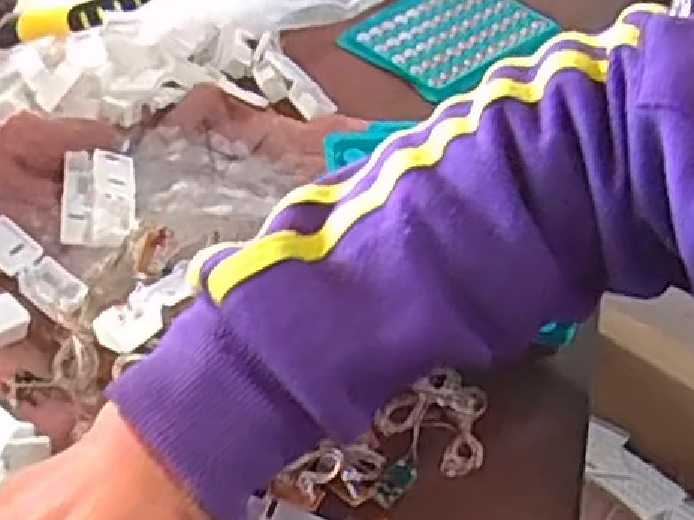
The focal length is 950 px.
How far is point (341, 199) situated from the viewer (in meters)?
0.35

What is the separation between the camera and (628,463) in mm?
1226

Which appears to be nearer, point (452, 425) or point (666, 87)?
point (666, 87)

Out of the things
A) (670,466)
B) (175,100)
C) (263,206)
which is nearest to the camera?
(263,206)

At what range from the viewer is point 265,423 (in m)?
0.30

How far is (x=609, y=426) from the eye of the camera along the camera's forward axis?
1.25m

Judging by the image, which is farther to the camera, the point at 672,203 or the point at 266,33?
the point at 266,33

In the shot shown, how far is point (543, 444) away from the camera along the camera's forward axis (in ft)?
1.38

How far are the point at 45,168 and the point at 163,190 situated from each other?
59 mm

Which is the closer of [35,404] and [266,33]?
[35,404]

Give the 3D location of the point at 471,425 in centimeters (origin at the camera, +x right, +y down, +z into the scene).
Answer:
(5.6, 7.4, 42.1)

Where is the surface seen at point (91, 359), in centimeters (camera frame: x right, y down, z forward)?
(-11.0, 4.3, 40.7)

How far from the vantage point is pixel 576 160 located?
0.31 metres

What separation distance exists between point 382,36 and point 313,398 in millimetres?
374

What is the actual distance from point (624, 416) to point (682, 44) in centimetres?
99.3

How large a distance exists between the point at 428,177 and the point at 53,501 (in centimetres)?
16.2

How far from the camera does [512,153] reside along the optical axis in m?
0.32

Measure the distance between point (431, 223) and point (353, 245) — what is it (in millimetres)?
27

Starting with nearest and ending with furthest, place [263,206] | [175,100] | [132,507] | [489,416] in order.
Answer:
1. [132,507]
2. [489,416]
3. [263,206]
4. [175,100]

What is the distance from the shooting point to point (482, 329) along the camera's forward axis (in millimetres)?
326

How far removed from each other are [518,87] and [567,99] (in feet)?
0.06

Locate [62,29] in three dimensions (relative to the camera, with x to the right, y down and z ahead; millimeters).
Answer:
(-151, -122, 502)

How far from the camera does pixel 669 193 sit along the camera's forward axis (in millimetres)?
302
